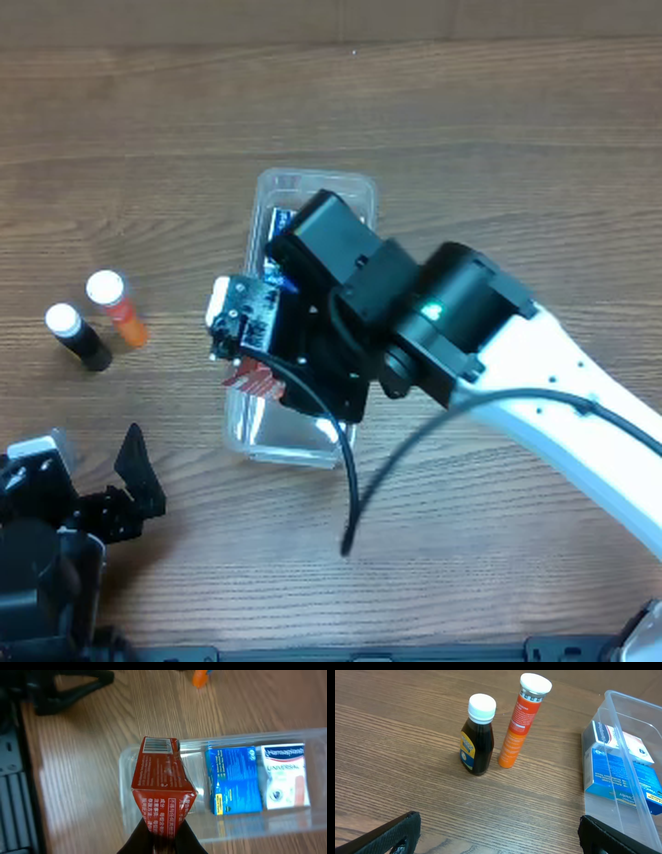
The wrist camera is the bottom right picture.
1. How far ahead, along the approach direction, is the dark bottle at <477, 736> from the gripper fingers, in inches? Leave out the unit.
4.7
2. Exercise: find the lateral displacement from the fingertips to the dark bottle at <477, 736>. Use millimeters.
25 to the left
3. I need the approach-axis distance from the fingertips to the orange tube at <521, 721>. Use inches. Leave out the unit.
5.1
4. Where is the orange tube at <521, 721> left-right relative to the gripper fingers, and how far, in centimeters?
2.8 to the right
